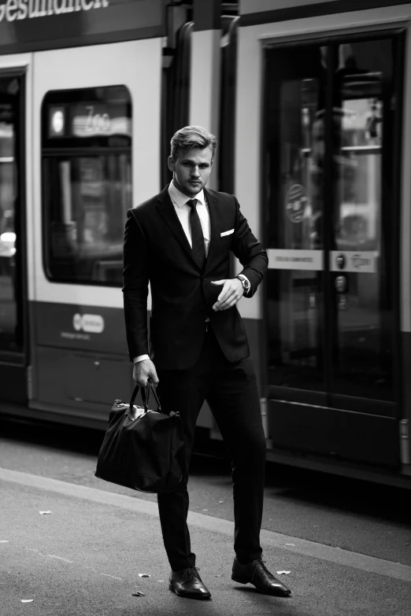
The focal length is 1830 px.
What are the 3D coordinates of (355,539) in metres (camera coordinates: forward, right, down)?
(9.16, 0.75, 1.16)

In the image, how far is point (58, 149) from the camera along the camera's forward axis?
1247 cm

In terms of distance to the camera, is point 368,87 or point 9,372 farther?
point 9,372

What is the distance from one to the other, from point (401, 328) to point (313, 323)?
2.73 feet

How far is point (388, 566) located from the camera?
8.26 m

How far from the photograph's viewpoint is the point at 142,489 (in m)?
7.13

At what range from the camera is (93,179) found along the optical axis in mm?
12175

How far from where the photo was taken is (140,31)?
37.6 ft

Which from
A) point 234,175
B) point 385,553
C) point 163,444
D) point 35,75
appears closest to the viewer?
point 163,444

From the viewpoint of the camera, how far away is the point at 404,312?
30.8ft

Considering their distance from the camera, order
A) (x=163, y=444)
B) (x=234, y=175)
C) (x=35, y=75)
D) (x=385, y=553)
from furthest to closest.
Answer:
(x=35, y=75), (x=234, y=175), (x=385, y=553), (x=163, y=444)

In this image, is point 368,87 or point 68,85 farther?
point 68,85

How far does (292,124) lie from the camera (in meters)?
10.2

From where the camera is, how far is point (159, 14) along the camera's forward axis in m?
11.3

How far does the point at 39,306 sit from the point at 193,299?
17.7ft

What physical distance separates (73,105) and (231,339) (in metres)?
5.08

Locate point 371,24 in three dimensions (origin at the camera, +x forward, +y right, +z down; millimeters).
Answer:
(9438, 857, -1465)

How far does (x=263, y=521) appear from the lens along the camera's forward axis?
974 centimetres

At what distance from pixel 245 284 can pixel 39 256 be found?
216 inches

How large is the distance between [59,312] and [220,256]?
16.6 ft

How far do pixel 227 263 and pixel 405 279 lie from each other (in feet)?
6.47

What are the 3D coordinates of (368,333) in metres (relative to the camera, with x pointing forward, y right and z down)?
(9.73, 0.87, 0.13)

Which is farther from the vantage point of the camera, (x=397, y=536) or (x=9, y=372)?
(x=9, y=372)
